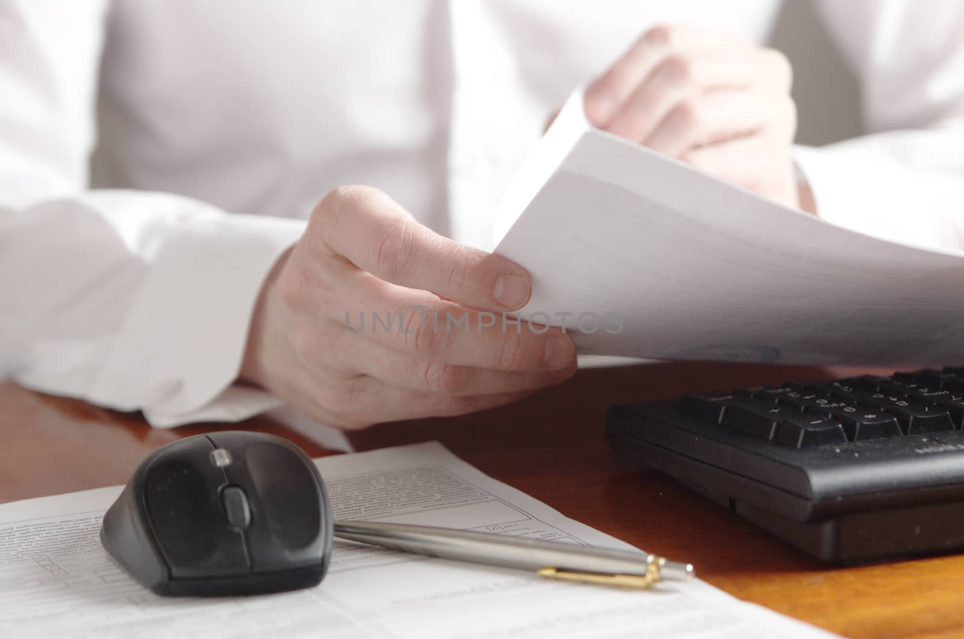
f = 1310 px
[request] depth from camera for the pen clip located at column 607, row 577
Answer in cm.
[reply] 40.3 centimeters from the camera.
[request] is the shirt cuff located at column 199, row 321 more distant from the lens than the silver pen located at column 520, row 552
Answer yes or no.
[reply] yes
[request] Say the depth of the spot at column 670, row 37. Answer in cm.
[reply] Somewhere near 71.6 centimeters.
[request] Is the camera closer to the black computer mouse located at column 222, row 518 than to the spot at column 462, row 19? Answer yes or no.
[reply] yes
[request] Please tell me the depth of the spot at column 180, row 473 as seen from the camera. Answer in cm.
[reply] Close to 42.4 centimeters.
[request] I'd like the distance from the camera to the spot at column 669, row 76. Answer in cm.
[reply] Roughly 69.2 centimeters.
